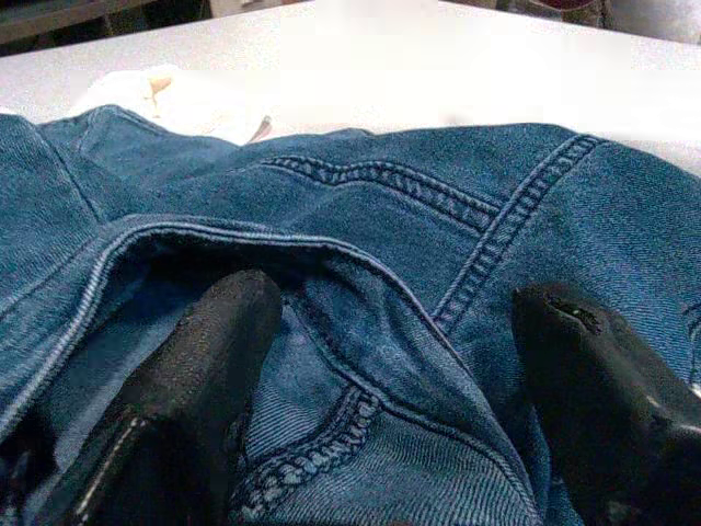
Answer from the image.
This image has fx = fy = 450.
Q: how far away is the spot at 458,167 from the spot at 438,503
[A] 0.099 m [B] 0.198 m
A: [A] 0.099 m
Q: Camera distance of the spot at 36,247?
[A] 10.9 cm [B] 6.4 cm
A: [A] 10.9 cm
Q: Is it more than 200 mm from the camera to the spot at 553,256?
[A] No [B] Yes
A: [A] No
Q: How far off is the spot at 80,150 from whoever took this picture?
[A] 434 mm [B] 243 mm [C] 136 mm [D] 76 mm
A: [B] 243 mm
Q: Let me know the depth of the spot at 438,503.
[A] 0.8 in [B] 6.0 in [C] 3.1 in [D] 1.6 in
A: [C] 3.1 in
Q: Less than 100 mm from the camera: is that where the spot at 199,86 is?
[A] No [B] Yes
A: [A] No
